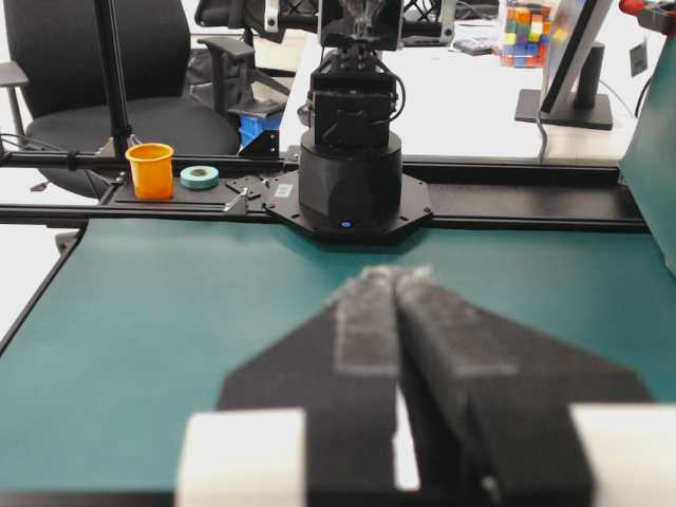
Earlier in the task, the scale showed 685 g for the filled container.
Q: Quick one: the spot at pixel <597, 200> or the spot at pixel <314, 267>, which is farther out from the camera?
A: The spot at pixel <597, 200>.
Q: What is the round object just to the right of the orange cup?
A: A roll of tape
Q: If you stretched a string from the orange cup at <151, 170> straight to the spot at pixel <418, 172>, how long would it be?
A: Roughly 35.2 cm.
Q: Nearer to camera: the orange cup at <151, 170>, or the spot at pixel <482, 304>?
A: The spot at pixel <482, 304>.
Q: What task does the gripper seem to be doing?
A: Unclear; it is over an empty tabletop
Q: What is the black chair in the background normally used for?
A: It is used for sitting on, usually at a desk.
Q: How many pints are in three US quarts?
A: 6 pints
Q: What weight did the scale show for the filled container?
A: 685 g
